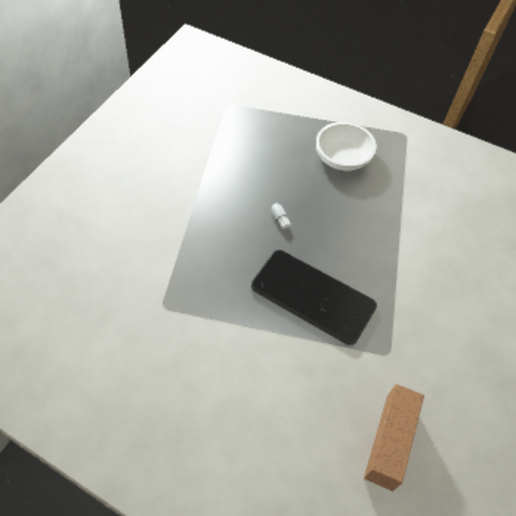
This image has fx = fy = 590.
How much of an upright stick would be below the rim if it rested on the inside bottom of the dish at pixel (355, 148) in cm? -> 2.4
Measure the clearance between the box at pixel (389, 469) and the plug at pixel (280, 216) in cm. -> 25.7
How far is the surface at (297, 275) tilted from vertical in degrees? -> 90
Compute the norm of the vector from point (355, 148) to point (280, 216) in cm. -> 18.4
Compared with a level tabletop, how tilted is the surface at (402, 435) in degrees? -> 0
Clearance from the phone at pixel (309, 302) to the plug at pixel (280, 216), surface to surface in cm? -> 3.6
